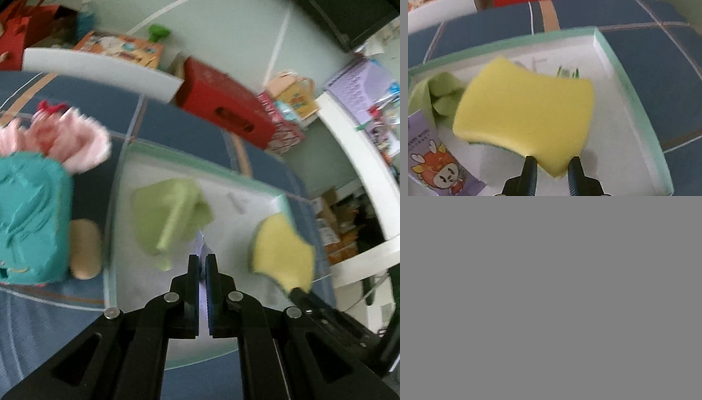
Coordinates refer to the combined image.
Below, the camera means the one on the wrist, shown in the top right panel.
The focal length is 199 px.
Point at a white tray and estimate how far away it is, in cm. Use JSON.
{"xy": [640, 108], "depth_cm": 18.9}
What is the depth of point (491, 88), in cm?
14.4
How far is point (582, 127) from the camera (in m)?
0.122
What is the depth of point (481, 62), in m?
0.267
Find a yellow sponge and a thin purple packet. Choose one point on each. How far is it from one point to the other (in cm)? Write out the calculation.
Yellow sponge: at (527, 115), depth: about 12.6 cm
Thin purple packet: at (434, 166), depth: about 14.5 cm
Difference across the image: about 9.6 cm
Depth difference = 14.5 - 12.6 = 1.9 cm
Distance = sqrt(difference across the image^2 + depth difference^2) = sqrt(9.6^2 + 1.9^2) = 9.8 cm
